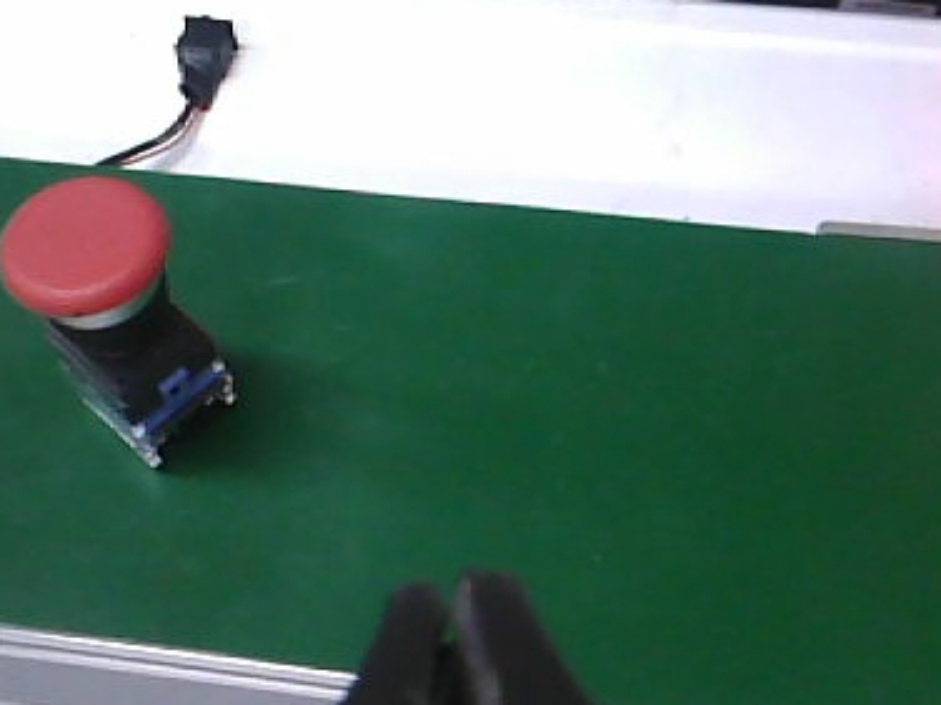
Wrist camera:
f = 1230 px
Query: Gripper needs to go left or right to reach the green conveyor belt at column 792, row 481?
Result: right
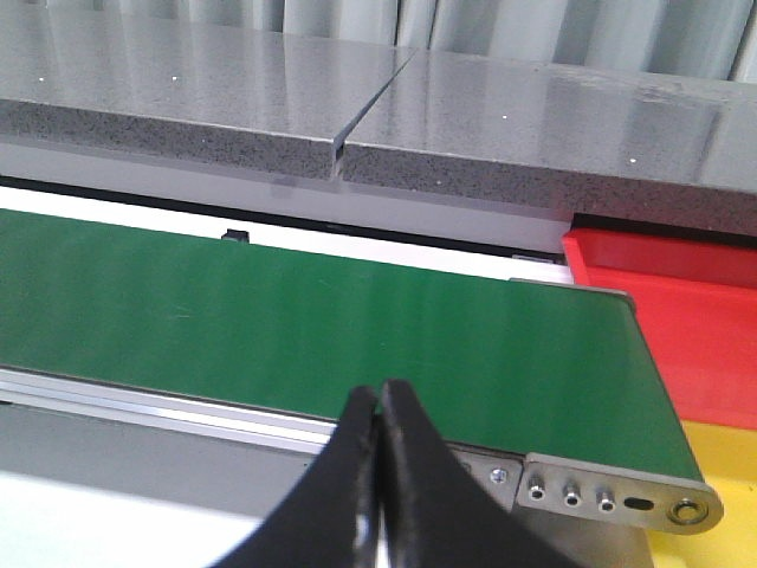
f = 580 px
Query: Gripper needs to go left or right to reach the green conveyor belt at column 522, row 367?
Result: right
